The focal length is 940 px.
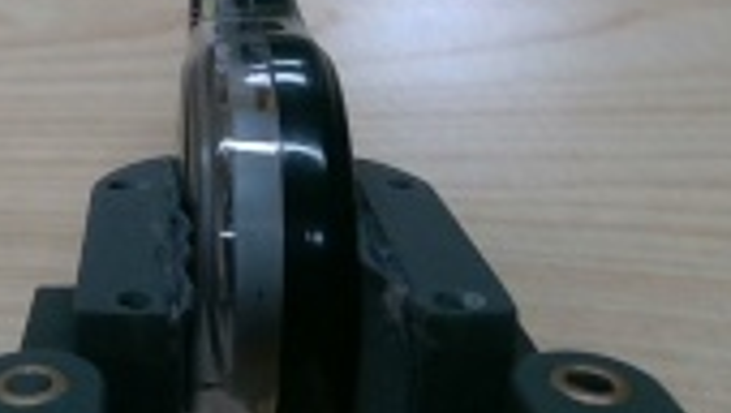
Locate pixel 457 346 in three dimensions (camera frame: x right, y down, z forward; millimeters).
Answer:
(7, 11, 77)

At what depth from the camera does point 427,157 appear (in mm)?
188

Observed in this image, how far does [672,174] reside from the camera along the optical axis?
0.617 feet

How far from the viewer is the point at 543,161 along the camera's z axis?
0.19 meters

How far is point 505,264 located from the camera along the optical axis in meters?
0.17

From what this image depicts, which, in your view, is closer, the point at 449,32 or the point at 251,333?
the point at 251,333

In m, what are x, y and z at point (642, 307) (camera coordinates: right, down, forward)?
(0.045, 0.017, 0.168)

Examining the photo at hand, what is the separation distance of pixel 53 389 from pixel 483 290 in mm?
36

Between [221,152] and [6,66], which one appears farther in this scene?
[6,66]

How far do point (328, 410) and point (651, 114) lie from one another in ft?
0.41

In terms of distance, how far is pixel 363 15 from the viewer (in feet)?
0.71

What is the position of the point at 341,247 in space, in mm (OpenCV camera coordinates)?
(-3, 4, 90)

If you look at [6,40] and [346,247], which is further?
[6,40]

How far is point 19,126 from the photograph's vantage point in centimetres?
18.9

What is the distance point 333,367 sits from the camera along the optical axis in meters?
0.09

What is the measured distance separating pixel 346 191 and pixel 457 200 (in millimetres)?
92

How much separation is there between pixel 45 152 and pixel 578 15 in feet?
0.39

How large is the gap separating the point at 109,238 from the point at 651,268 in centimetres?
11.4

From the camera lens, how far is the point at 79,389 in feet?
0.22

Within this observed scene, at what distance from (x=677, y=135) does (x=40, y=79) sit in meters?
0.13

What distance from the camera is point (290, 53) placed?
0.319 ft
